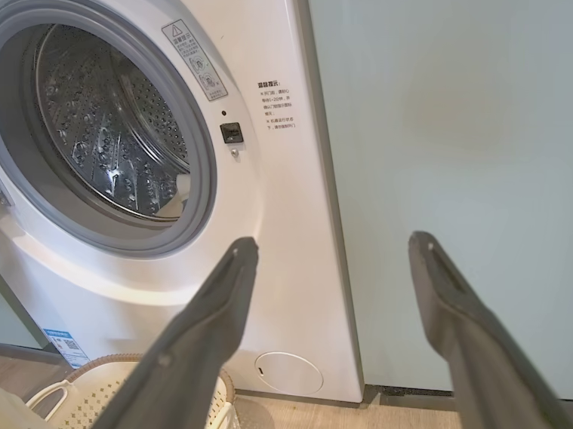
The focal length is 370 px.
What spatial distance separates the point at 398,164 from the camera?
0.35 meters

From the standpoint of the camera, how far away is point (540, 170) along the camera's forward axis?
308mm

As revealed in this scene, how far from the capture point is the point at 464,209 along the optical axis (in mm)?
351

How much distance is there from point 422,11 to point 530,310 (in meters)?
0.35

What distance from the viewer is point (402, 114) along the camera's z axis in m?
0.32

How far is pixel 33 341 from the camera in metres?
0.79

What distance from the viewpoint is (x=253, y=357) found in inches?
23.41

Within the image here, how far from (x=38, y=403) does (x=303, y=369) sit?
39.2 cm

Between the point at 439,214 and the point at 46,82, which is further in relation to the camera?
the point at 46,82

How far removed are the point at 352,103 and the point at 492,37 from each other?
128 millimetres

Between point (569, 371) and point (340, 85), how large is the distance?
18.06 inches

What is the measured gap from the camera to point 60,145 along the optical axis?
0.60 m

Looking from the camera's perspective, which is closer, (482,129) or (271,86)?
(482,129)

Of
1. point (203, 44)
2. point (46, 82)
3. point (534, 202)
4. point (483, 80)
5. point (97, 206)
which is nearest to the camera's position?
point (483, 80)

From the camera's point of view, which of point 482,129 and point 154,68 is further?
point 154,68

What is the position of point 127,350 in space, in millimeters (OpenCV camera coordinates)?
(-279, 242, 692)

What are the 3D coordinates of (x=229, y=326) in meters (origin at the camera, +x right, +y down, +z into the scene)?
(-0.012, 0.025, 0.083)

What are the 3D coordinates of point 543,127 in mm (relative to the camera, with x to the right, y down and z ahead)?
(223, -76, 288)

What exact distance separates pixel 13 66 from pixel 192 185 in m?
0.28

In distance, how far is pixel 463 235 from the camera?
0.37 m

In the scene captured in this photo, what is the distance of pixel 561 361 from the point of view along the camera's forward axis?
0.42 metres

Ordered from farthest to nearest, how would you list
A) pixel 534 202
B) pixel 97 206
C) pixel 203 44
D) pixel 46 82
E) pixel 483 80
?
pixel 97 206
pixel 46 82
pixel 203 44
pixel 534 202
pixel 483 80

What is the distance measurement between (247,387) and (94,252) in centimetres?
33.1
